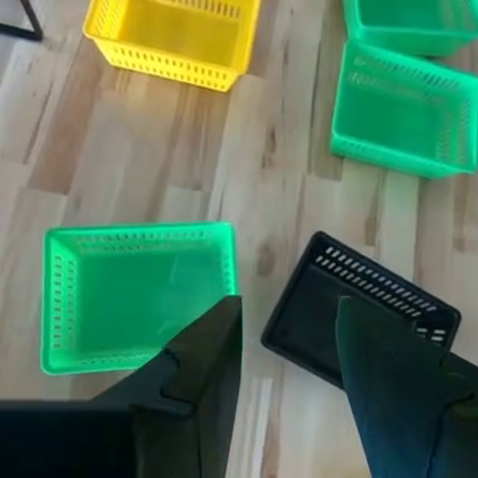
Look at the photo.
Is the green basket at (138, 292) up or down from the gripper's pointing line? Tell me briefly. You'd move down.
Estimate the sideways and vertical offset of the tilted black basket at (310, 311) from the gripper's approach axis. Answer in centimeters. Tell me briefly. Shift 3.9 centimeters right and 15.0 centimeters down.
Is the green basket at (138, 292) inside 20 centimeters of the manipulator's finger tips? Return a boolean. False
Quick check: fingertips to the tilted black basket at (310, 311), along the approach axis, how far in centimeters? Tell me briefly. 27.5 centimeters from the fingertips.
